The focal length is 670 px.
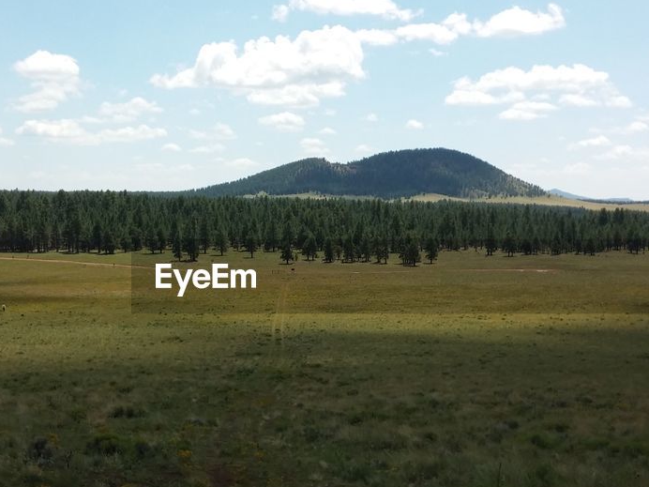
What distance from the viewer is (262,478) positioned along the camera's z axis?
14.9 m

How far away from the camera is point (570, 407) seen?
77.2ft

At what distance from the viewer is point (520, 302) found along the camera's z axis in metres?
75.1

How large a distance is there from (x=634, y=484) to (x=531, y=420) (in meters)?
8.64

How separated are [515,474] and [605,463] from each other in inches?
116

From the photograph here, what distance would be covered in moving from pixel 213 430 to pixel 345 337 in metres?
27.4

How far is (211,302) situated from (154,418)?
56.7 metres

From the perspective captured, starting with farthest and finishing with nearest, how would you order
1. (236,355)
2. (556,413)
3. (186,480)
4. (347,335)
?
1. (347,335)
2. (236,355)
3. (556,413)
4. (186,480)

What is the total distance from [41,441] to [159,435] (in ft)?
10.9

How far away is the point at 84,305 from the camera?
70941 millimetres

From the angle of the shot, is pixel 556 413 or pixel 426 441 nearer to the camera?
pixel 426 441

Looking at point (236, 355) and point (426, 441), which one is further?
point (236, 355)

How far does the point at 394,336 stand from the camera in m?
47.3

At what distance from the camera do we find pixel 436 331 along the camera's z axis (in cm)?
4978

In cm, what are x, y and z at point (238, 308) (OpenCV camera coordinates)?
(-911, 694, 7039)

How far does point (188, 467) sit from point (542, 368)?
74.2 feet

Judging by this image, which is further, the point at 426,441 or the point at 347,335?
the point at 347,335

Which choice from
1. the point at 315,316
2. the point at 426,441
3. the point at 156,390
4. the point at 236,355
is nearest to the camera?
the point at 426,441

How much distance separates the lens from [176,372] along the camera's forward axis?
31.6 m

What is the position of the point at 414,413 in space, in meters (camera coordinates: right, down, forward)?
(3.07, 5.86, 22.77)

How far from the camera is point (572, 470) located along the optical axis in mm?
13941

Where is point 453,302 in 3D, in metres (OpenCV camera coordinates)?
(14.67, 6.84, 76.25)

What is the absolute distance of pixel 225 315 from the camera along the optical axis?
62.7 meters
